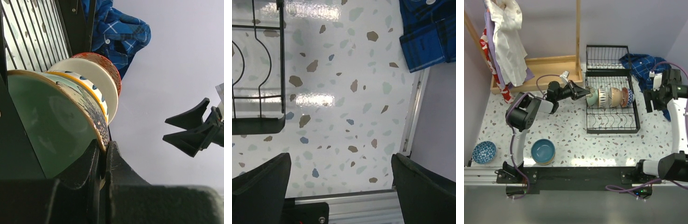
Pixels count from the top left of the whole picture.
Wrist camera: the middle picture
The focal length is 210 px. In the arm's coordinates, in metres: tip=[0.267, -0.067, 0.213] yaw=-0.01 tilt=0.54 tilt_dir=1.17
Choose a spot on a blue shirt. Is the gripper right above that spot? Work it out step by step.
Blue shirt: pixel (444, 32)
Going straight down, the gripper lands at: (312, 94)
Gap right in the picture: about 0.189 m
Gap up in the picture: about 0.093 m
Picture right, in the arm's axes = (cos(yaw), sin(yaw)) = (cos(-0.01), sin(-0.01)) = (1.000, -0.010)
Picture up, in the arm's axes = (-sin(yaw), cos(yaw)) = (0.010, 1.000)
Move = gap right * picture right + gap up * picture up = 0.189 * (1.000, -0.010) + 0.093 * (0.010, 1.000) = (0.190, 0.091) m
Goal = tip + move = (0.267, -0.067) + (0.190, 0.091) = (0.457, 0.024) m
Length of the move = sqrt(0.190^2 + 0.091^2) = 0.211 m
Lined up (within 0.02 m)? 0.211 >= 0.02, so no
